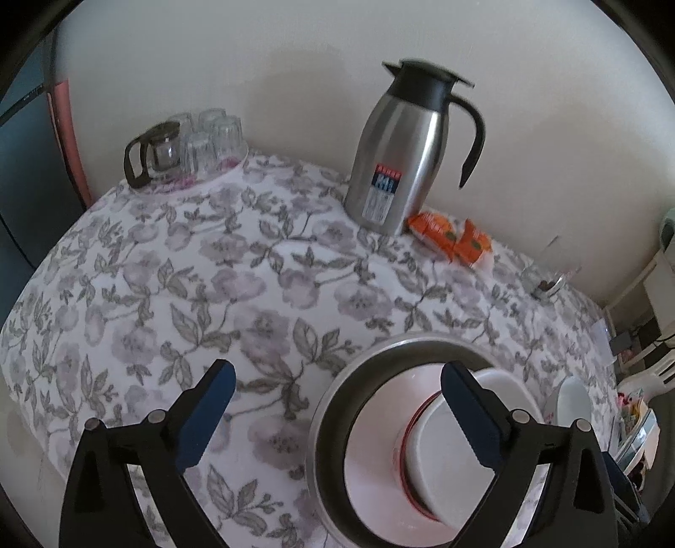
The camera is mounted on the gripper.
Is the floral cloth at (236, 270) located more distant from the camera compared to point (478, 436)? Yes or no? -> Yes.
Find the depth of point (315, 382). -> 10 inches.
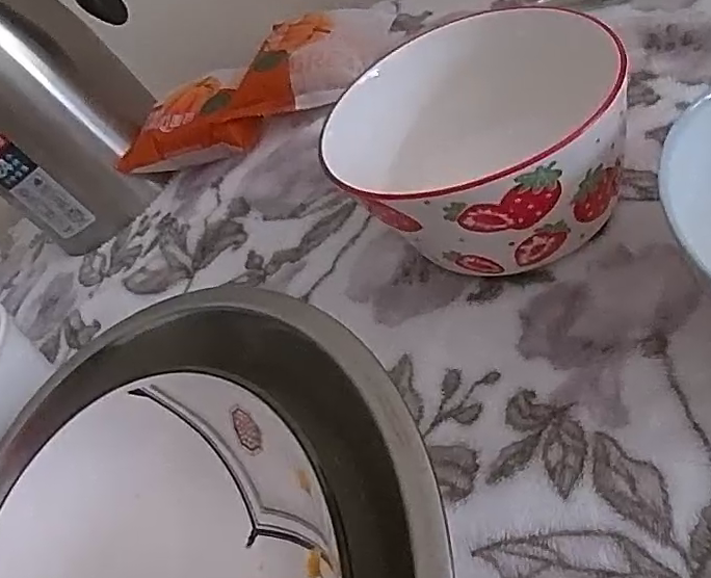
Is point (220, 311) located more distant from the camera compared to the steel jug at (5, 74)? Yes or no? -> No.
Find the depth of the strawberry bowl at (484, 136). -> 11 inches.
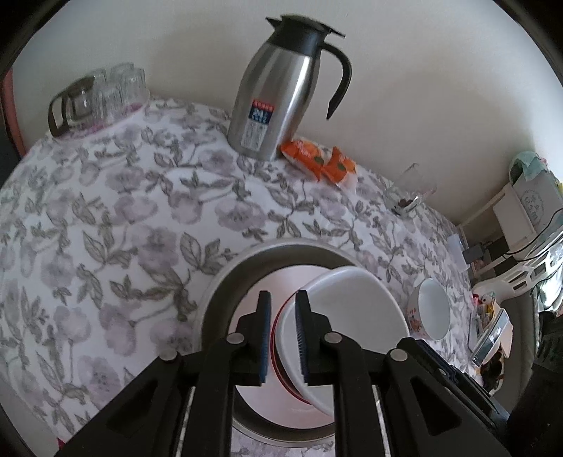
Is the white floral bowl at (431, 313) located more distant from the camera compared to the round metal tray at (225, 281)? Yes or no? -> Yes.
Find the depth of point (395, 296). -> 13 inches.
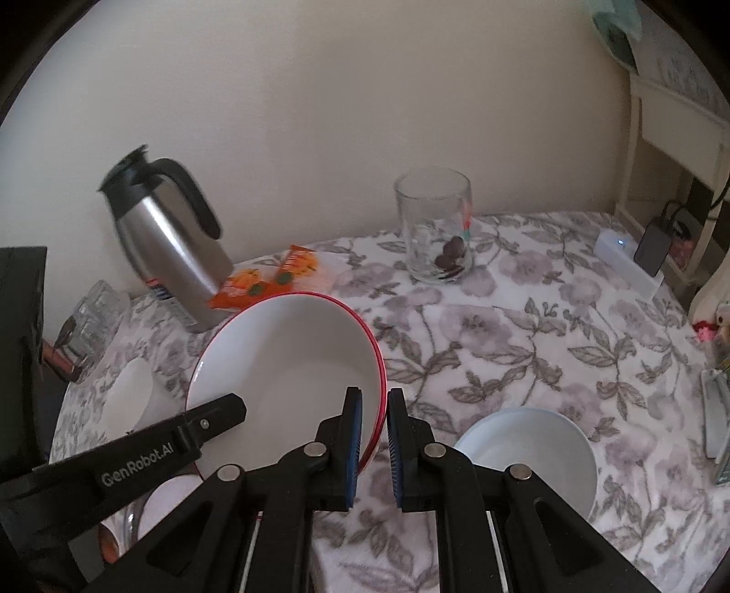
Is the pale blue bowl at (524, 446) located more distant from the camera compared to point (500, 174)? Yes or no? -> No.
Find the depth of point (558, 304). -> 10 inches.
